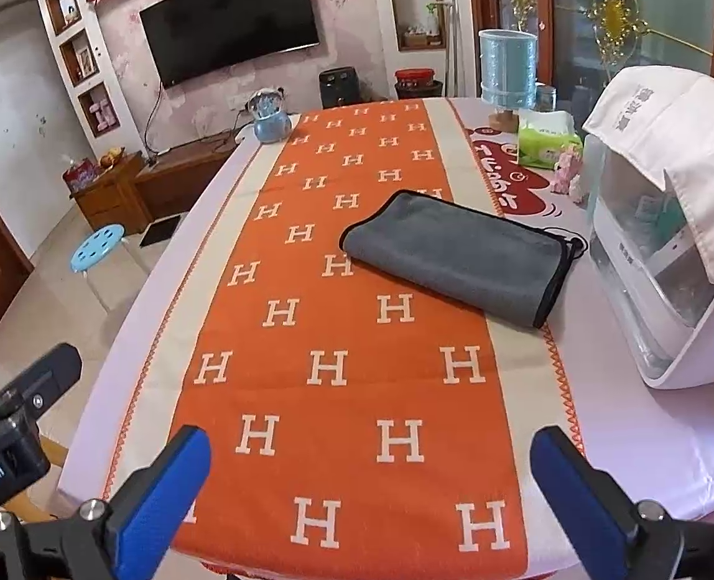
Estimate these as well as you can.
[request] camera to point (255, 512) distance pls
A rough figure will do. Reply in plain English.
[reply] Point (255, 512) has a depth from the camera of 0.31 metres.
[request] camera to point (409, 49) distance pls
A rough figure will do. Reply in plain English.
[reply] Point (409, 49) has a depth from the camera of 1.89 metres.
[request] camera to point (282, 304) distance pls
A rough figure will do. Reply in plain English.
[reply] Point (282, 304) has a depth from the camera of 0.51 metres.
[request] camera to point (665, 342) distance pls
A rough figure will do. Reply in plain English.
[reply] Point (665, 342) has a depth from the camera of 0.27 metres.
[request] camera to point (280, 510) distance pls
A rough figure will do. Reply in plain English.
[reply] Point (280, 510) has a depth from the camera of 0.31 metres.
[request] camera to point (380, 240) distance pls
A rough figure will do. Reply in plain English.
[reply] Point (380, 240) has a depth from the camera of 0.53 metres.
